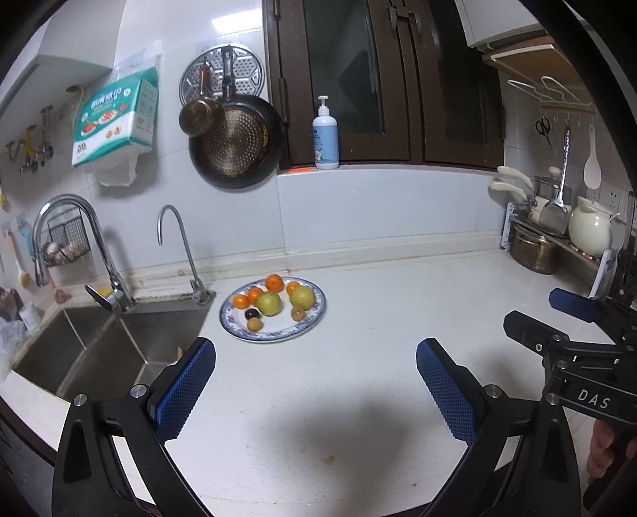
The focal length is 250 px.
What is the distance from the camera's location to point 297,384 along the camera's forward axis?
32.9 cm

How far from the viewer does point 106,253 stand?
0.48 metres

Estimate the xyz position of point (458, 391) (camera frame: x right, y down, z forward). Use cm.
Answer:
(5.0, 4.3, 6.8)

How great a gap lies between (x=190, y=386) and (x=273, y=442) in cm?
23.7

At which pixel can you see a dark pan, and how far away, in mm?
(234, 147), 464 mm

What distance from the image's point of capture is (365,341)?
39.9cm

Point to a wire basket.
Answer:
(67,243)

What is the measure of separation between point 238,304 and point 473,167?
0.80 m

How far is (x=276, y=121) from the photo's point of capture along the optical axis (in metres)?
0.46

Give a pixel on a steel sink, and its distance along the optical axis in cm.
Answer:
(120, 342), 44.7 cm

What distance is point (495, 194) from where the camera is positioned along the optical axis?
600 millimetres

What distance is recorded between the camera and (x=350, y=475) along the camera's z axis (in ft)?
0.66

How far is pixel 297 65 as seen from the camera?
0.47 m

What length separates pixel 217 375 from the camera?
34.6 cm

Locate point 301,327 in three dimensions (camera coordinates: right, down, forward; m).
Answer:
(-0.024, 0.102, 0.426)

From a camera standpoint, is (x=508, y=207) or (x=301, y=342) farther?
(x=508, y=207)

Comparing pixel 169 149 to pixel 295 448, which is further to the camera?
pixel 169 149

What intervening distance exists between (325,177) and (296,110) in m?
0.20

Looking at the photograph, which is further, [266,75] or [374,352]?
[266,75]

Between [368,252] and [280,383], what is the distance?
1.396 ft

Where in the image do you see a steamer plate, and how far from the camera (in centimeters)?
(242, 69), 40.9 centimeters

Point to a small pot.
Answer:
(201, 117)

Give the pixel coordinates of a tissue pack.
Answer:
(115, 119)
